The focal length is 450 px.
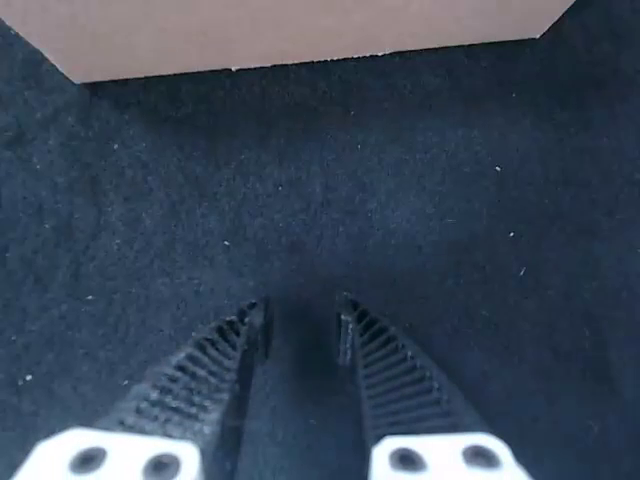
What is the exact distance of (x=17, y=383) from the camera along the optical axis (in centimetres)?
14.7

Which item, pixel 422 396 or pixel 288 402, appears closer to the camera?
pixel 422 396

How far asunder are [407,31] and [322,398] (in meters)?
0.131

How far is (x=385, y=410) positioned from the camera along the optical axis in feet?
0.288

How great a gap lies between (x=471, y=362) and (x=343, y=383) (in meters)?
0.042

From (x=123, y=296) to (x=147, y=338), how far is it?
0.058ft

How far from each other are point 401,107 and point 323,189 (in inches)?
1.75

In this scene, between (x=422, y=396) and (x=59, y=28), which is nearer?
(x=422, y=396)

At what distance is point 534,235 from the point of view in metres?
0.169

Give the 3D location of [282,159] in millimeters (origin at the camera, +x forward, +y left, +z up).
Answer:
(167, 12, 27)

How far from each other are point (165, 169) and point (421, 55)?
10.7 centimetres

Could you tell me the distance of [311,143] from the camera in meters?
0.169

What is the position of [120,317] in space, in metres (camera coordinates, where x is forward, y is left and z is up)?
(0.153, 0.065, -0.028)

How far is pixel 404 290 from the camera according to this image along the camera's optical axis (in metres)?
0.156

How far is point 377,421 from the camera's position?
0.086m

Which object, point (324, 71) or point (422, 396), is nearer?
point (422, 396)

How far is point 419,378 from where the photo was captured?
95 millimetres

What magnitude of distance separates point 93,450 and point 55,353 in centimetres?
8.9

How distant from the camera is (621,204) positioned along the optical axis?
0.572ft

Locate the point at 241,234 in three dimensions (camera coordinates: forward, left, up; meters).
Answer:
(0.161, 0.026, 0.000)

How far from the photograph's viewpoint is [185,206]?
0.161m
